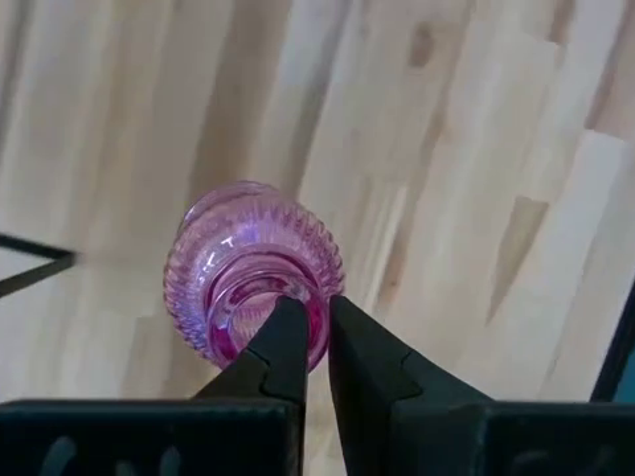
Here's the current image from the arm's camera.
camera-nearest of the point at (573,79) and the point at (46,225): the point at (46,225)
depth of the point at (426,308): 38.2 centimetres
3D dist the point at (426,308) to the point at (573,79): 23.0 centimetres
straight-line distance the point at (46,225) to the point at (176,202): 10.3 centimetres
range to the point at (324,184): 35.4 centimetres
